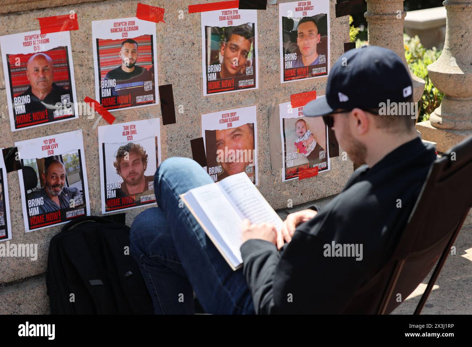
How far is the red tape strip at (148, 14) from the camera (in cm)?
267.8
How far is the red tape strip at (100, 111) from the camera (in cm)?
265.8
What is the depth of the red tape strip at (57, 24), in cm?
247.5
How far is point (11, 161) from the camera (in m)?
2.52
